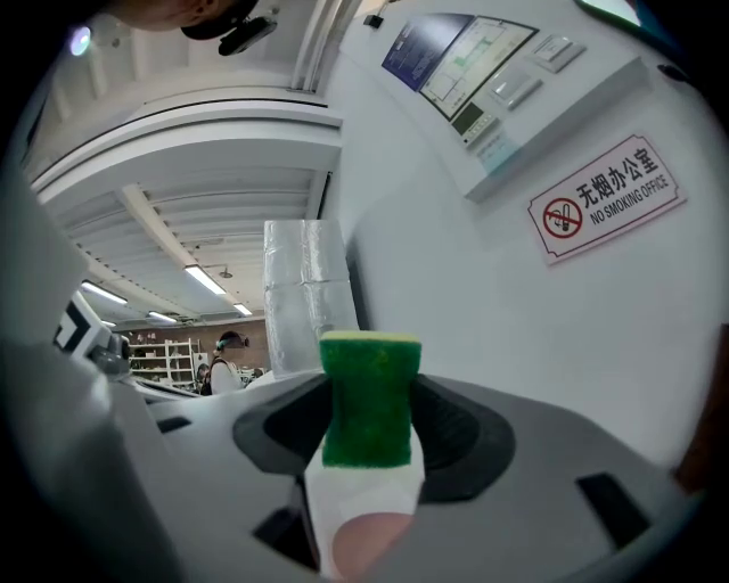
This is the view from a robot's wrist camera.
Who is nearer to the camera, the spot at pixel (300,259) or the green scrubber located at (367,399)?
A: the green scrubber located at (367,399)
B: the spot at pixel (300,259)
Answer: A
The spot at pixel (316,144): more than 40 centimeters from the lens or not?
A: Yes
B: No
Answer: A
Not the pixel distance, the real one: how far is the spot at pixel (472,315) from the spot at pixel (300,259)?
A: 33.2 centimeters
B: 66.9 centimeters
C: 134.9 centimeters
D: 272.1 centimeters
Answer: B
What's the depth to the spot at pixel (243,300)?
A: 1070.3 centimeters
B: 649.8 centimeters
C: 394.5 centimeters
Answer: C
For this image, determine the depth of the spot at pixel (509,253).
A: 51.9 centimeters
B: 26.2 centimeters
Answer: B
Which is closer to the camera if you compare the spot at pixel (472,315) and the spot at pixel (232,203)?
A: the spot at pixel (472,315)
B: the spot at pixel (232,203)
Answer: A
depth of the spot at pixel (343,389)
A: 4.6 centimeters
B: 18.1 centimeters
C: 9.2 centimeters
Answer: C
